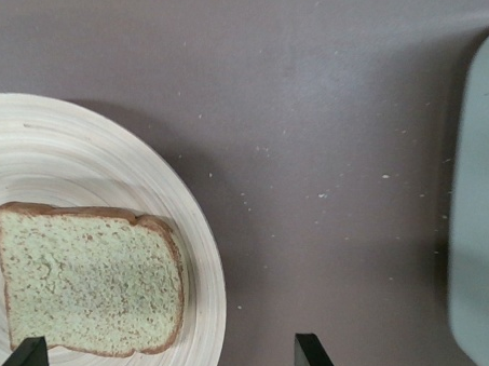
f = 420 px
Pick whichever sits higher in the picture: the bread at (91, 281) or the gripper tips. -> The bread at (91, 281).
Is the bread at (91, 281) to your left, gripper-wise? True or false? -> True.
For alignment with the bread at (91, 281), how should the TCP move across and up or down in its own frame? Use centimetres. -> Left: 6.5cm, down: 2.1cm.
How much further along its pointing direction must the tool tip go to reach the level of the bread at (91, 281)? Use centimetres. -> Approx. 13.5cm.
